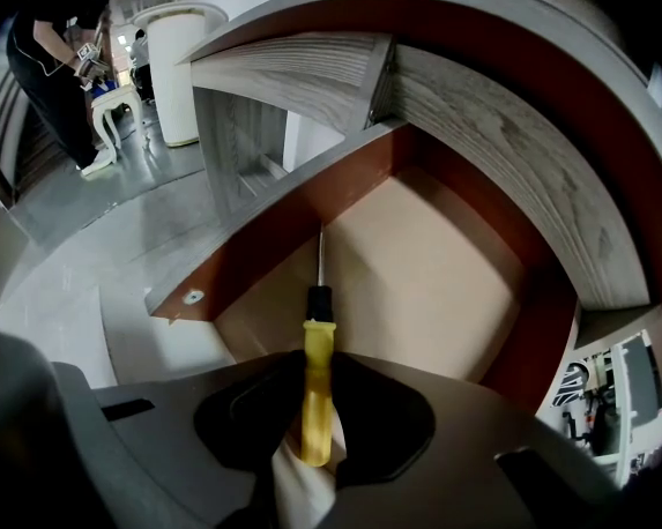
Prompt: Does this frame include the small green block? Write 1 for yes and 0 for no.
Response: 0

Prompt: At which pixel can you see the open drawer, and how far away, in centimeters? Don't guess: give n/a if it isn't shown.
Response: (444, 258), 12.3 centimetres

